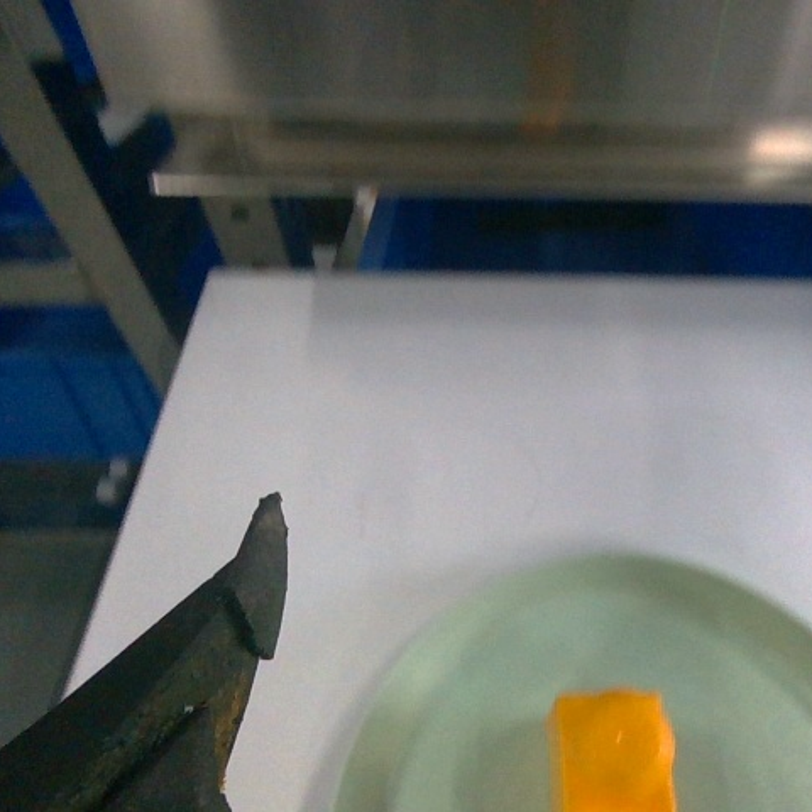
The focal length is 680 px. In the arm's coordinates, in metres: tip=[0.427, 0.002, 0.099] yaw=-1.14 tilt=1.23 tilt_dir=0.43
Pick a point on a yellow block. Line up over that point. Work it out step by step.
Yellow block: at (614, 751)
Spot straight below the gripper: (527, 790)
Gap right in the image: about 0.022 m
Gap up in the image: about -0.001 m
Image right, in the arm's axes = (cos(yaw), sin(yaw)) = (cos(-1.14), sin(-1.14)) = (0.418, -0.909)
Image up, in the arm's axes = (-sin(yaw), cos(yaw)) = (0.909, 0.418)
Move = gap right * image right + gap up * image up = 0.022 * (0.418, -0.909) + (-0.001) * (0.909, 0.418) = (0.008, -0.020) m
Target = tip + move = (0.427, 0.002) + (0.008, -0.020) = (0.435, -0.018) m
Length of the move = sqrt(0.008^2 + (-0.020)^2) = 0.022 m
Lined up already (within 0.02 m)? 0.022 >= 0.02, so no
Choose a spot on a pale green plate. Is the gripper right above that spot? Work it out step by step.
Pale green plate: at (469, 713)
Spot straight below the gripper: (527, 790)
Gap right in the image: about -0.019 m
Gap up in the image: about 0.024 m
Image right, in the arm's axes = (cos(yaw), sin(yaw)) = (cos(-1.14), sin(-1.14)) = (0.418, -0.909)
Image up, in the arm's axes = (-sin(yaw), cos(yaw)) = (0.909, 0.418)
Move = gap right * image right + gap up * image up = -0.019 * (0.418, -0.909) + 0.024 * (0.909, 0.418) = (0.014, 0.027) m
Target = tip + move = (0.427, 0.002) + (0.014, 0.027) = (0.441, 0.029) m
Length of the move = sqrt(0.014^2 + 0.027^2) = 0.030 m
Lined up (within 0.02 m)? 0.030 >= 0.02, so no
